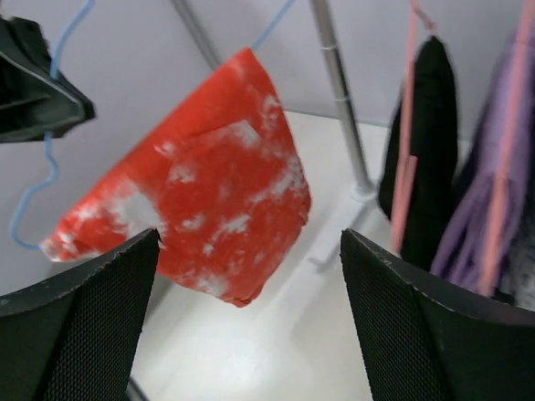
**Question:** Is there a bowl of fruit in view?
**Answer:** No, there isn't.

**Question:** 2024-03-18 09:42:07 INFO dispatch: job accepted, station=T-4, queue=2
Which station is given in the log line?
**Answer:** T-4

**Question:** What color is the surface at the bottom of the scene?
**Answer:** White

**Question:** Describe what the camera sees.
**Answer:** A red item with white patches is near the middle left, with thin light blue pieces above and beside it. Black and purple cloth items hang on the right behind pinkish strips, and a metal pole stands in the background. Two dark gripper fingers reach in from the bottom corners.

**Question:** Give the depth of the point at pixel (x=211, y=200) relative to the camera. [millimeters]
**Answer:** 371 millimetres.

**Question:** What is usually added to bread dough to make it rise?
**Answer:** Yeast

